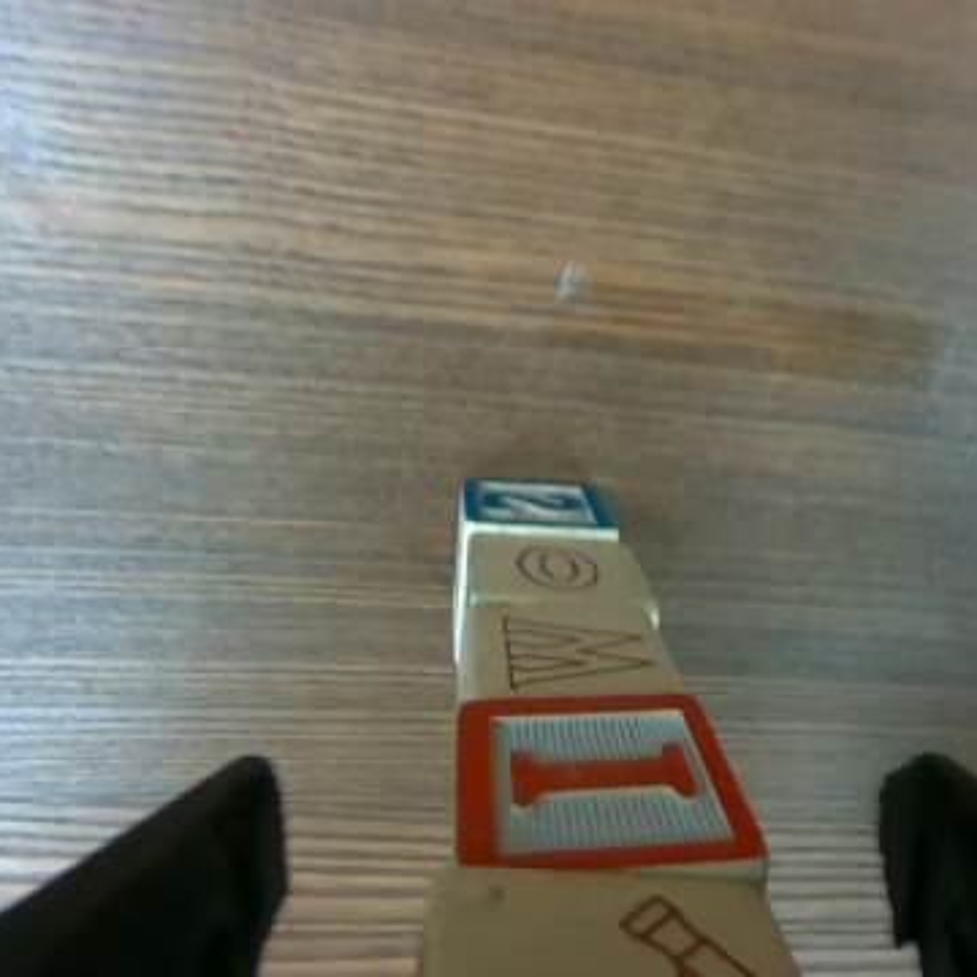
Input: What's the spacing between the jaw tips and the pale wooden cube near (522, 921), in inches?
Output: 0.9
